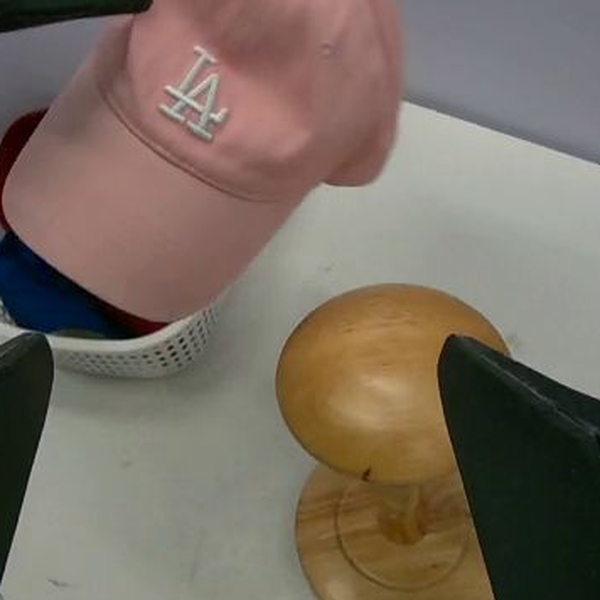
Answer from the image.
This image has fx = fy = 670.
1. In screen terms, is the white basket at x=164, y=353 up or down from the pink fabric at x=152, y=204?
Down.
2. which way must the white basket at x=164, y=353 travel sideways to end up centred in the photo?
Right.
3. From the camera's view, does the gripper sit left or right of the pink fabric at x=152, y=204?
Right.
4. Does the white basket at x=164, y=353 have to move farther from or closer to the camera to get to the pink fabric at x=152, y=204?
Closer.
